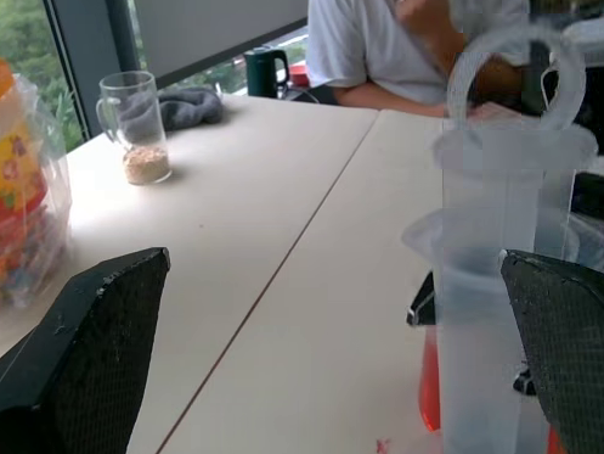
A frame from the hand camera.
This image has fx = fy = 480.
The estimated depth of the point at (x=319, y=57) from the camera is 100.5 cm.
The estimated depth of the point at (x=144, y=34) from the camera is 103.7 cm.
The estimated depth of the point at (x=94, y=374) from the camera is 6.6 cm.
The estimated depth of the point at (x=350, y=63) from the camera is 99.8 cm.
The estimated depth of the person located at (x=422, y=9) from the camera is 90.6 cm.
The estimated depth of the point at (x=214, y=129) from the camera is 71.1 cm.
